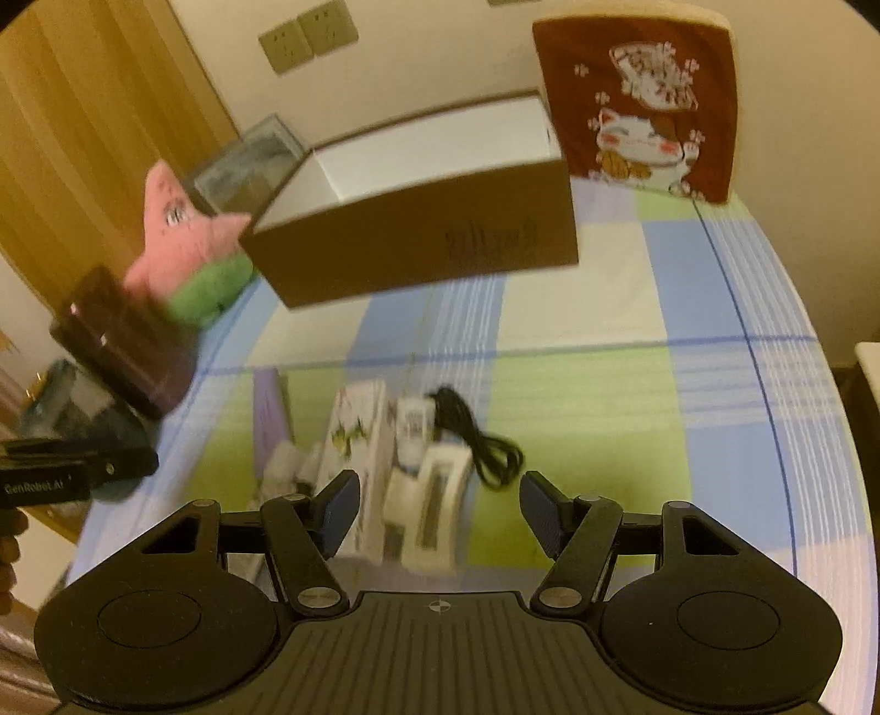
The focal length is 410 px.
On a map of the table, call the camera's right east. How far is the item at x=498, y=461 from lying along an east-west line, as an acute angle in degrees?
56°
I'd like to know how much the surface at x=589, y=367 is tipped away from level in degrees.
0°
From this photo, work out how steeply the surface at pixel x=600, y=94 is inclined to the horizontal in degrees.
88°
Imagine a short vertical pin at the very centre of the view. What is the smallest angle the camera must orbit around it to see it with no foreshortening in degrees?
47°
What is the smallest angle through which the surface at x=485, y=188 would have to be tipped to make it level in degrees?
89°
